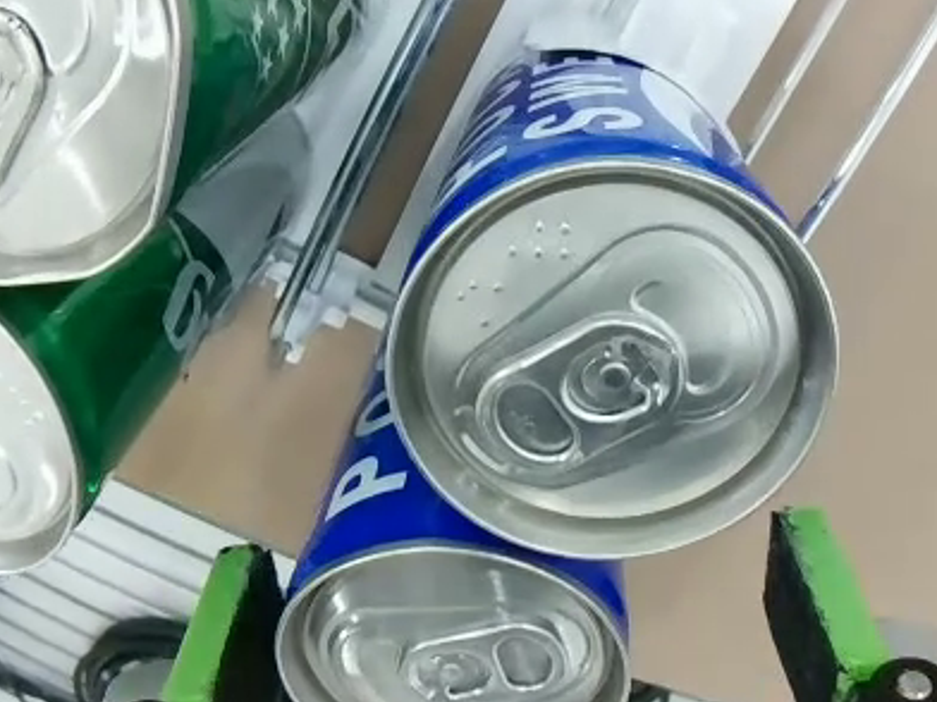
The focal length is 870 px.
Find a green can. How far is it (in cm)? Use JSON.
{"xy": [82, 25], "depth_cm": 7.7}
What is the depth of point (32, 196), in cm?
8.5
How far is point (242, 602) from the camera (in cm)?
11.8
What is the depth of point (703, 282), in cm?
9.3
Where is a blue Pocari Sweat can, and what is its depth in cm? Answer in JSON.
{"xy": [615, 318], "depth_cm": 9.3}
